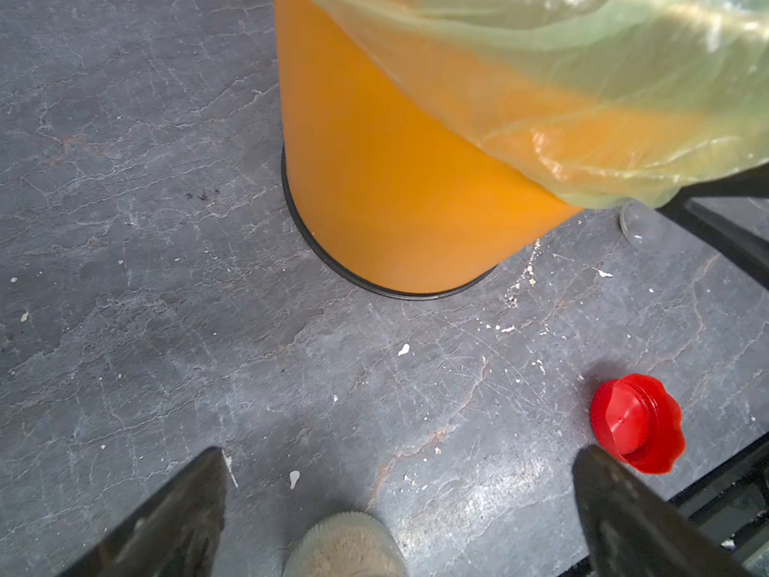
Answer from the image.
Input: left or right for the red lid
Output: right
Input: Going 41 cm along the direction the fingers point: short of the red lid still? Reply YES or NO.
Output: NO
